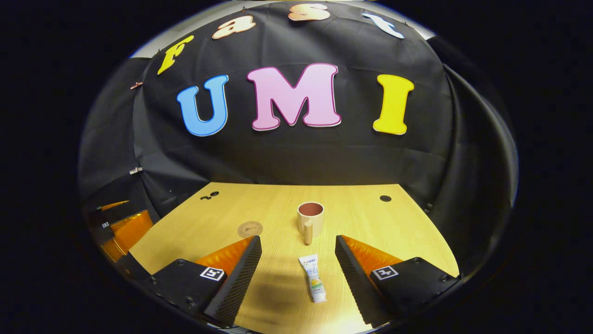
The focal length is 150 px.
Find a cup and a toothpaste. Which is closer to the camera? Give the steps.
Cup: at (309, 210), depth: about 45.4 cm
Toothpaste: at (307, 261), depth: about 31.0 cm
Comparison: 31.0 < 45.4
Answer: toothpaste
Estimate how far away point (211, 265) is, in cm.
7.5
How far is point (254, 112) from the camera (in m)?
0.54
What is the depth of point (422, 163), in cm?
56.0
